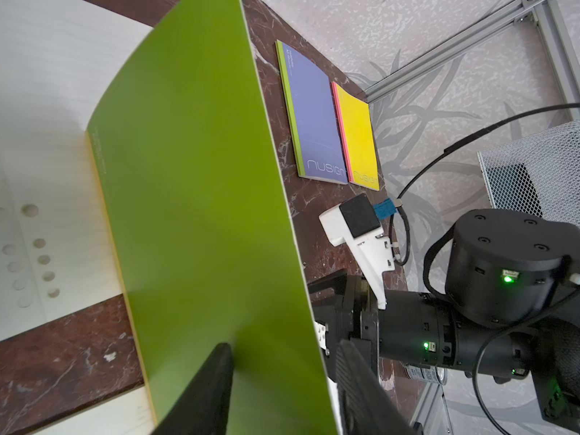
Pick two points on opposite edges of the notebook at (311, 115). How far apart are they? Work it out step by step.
True size ~ 21.5 cm
Edge pixels: (299, 53), (324, 180)
Size in pixels = sqrt((324 - 299)**2 + (180 - 53)**2) = 129 px
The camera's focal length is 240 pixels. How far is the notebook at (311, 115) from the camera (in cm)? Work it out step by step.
Distance = focal length * true size / size in pixels = 240 * 21.5 / 129 = 40.0 cm
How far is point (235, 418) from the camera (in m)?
0.105
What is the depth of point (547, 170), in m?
0.494
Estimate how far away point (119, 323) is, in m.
0.169
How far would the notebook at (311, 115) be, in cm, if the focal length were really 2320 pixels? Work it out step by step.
Distance = focal length * true size / size in pixels = 2320 * 21.5 / 129 = 386.7 cm
